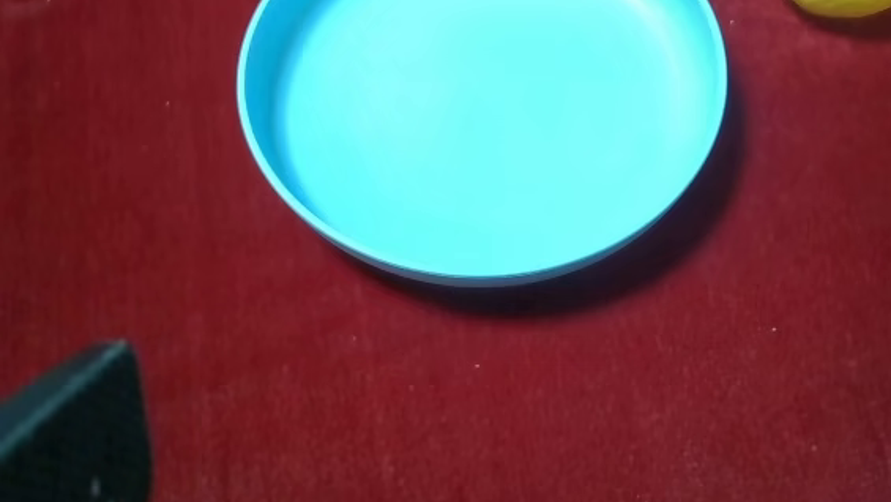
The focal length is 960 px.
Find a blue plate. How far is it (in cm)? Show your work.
Position in the image: (481, 74)
Edge pixels: (238, 86), (726, 86)
Size in the image = 726 - 238 = 488 px
Actual size ≈ 20.7 cm
Distance = focal length · actual size / size in the image = 960 · 20.7 / 488 = 40.7 cm
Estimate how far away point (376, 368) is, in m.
0.376
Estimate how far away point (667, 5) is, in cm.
44.9
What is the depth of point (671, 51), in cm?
44.4
